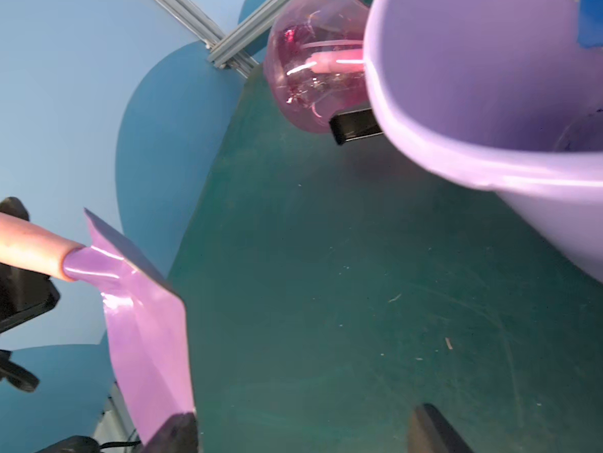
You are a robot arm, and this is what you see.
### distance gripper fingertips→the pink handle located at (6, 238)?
roughly 20.0 centimeters

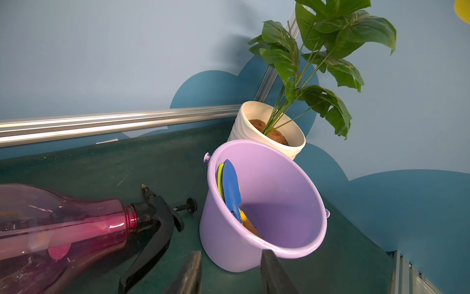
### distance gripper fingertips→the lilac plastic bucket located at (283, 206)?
roughly 28.8 centimeters

